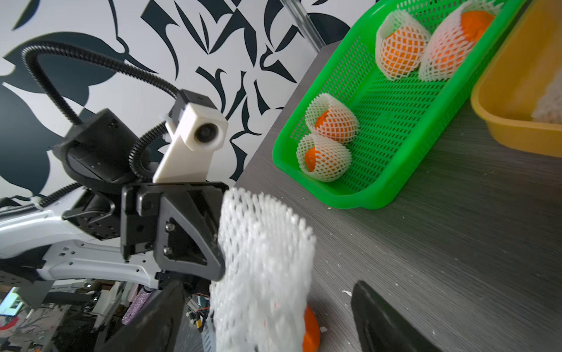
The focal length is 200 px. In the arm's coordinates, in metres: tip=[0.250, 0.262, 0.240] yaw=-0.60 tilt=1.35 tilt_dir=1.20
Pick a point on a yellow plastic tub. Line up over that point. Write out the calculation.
Yellow plastic tub: pixel (502, 91)
Going straight down, the gripper lands at: (423, 347)
Error right in the picture ≈ 0.195 m
Error up in the picture ≈ 0.200 m
Picture right, in the arm's axes = (cos(yaw), sin(yaw)) = (cos(-0.60), sin(-0.60)) = (0.825, -0.565)
Picture up, in the arm's axes = (-sin(yaw), cos(yaw)) = (0.565, 0.825)
Move = error right * picture right + error up * picture up = 0.195 * (0.825, -0.565) + 0.200 * (0.565, 0.825) = (0.274, 0.055) m
Goal = tip + move = (0.250, 0.262) + (0.274, 0.055) = (0.524, 0.317) m
Length of the move = sqrt(0.274^2 + 0.055^2) = 0.279 m
Lined up before moving (within 0.02 m)? 0.279 >= 0.02, so no
